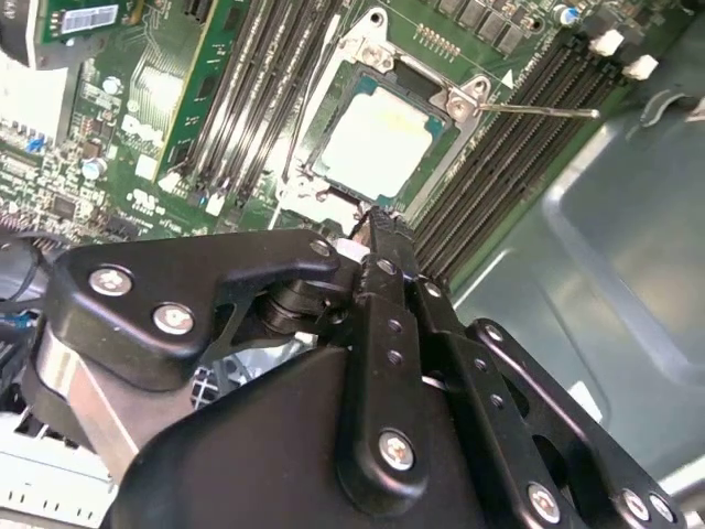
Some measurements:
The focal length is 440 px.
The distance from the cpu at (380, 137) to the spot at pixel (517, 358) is 5.1 in.
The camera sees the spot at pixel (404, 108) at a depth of 7.9 in.
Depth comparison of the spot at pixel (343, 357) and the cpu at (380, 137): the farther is the cpu at (380, 137).
